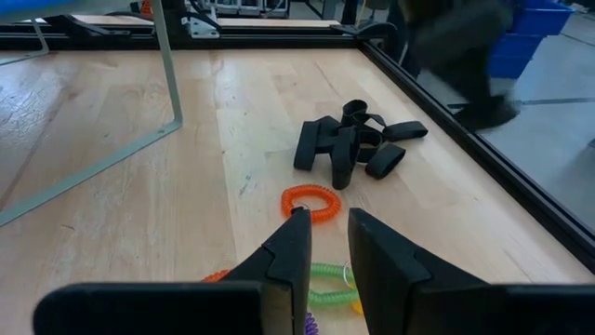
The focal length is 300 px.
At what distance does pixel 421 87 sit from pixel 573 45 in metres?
4.860

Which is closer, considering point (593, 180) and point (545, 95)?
point (593, 180)

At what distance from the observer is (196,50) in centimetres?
54.0

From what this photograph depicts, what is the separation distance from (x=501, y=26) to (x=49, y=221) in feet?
1.179

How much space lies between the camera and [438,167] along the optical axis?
0.353 m

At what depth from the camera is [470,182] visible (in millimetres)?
336

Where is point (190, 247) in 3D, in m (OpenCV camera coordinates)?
(-0.089, 0.063, 0.244)

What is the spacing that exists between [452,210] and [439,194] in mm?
23

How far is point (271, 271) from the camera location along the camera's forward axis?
61 millimetres

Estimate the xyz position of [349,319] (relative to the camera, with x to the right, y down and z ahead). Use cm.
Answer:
(3.6, 10.7, 21.2)

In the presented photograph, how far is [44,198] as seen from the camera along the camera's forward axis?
26.4cm

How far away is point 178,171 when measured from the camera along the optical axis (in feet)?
1.003

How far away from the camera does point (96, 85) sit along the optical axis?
0.418 meters

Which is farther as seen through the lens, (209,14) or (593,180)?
(593,180)

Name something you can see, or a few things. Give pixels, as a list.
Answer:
- coil rings [311,201]

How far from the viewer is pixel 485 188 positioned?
0.331 m

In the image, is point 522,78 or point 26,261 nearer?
point 26,261

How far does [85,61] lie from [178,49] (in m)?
0.145
